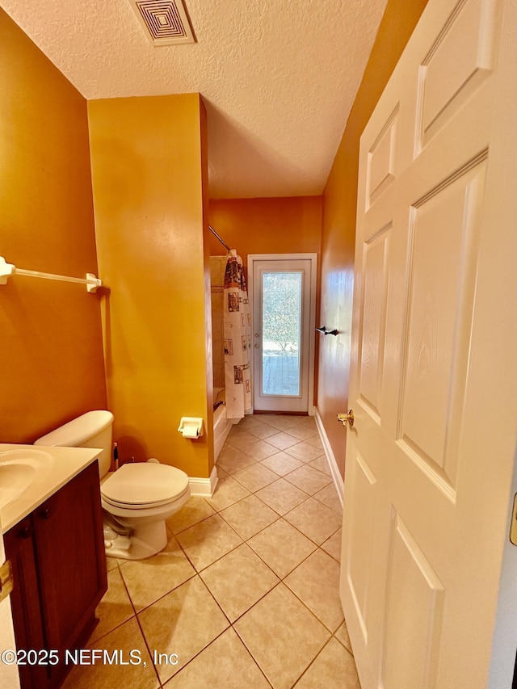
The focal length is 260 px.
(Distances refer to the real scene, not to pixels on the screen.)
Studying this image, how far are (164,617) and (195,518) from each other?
56 centimetres

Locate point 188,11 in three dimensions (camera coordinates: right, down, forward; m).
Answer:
(-0.31, -1.48, 1.17)

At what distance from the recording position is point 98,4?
3.79ft

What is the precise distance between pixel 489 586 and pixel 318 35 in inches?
80.9

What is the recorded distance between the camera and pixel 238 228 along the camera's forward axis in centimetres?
323

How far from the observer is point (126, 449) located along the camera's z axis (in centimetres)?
195

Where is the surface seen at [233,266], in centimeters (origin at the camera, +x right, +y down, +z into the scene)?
(-26, -81, 275)

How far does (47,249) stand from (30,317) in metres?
0.39

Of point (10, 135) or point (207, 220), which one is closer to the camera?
point (10, 135)

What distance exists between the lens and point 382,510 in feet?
2.60

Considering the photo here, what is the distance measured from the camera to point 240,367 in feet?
9.33

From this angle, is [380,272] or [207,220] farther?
[207,220]

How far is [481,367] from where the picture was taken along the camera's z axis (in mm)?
422

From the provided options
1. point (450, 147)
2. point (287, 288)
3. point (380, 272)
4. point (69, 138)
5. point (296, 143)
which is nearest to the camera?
point (450, 147)

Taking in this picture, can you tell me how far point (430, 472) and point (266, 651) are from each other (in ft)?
3.70

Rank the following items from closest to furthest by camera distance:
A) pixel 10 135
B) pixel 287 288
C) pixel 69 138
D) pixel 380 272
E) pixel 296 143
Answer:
pixel 380 272, pixel 10 135, pixel 69 138, pixel 296 143, pixel 287 288

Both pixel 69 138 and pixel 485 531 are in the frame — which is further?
pixel 69 138

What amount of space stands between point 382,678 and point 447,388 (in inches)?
36.0

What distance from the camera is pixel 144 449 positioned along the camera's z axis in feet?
6.36

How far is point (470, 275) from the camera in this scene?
46cm

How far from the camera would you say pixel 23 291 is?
128 centimetres

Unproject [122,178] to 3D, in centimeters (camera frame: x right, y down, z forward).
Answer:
(-90, -109, 174)

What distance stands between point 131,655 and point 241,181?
3.39 meters
